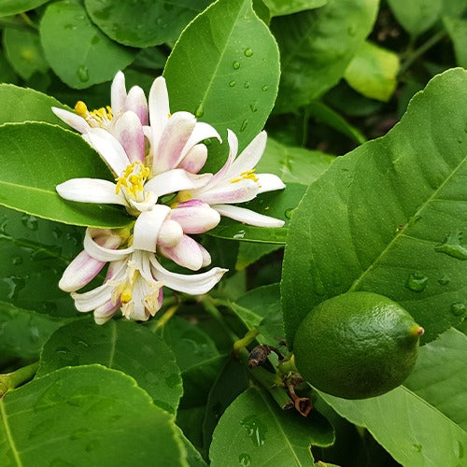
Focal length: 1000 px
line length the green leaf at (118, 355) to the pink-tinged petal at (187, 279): 4.0 centimetres
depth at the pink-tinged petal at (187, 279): 32.7 centimetres
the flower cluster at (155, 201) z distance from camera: 31.9 centimetres
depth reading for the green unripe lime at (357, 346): 29.8 centimetres
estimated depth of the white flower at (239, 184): 33.8 centimetres
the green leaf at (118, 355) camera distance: 34.4 centimetres
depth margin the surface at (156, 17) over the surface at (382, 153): 9.8 centimetres
